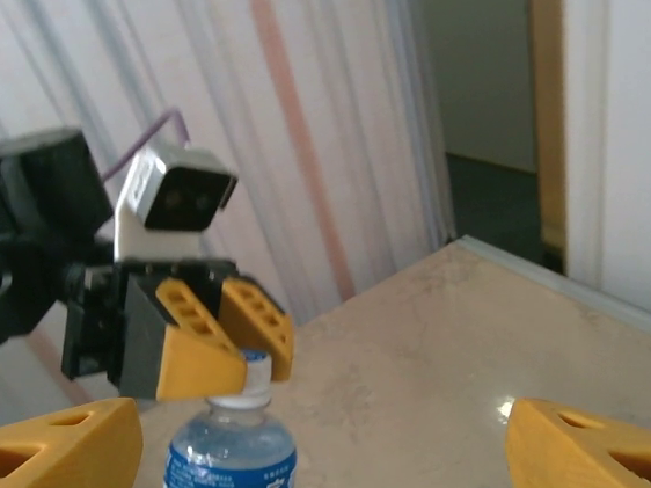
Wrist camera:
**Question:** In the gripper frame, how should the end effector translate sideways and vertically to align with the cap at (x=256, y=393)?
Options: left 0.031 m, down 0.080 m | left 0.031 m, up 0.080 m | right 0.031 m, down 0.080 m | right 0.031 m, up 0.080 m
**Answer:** left 0.031 m, down 0.080 m

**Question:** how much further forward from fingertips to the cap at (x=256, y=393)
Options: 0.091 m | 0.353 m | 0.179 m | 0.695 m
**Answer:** 0.091 m

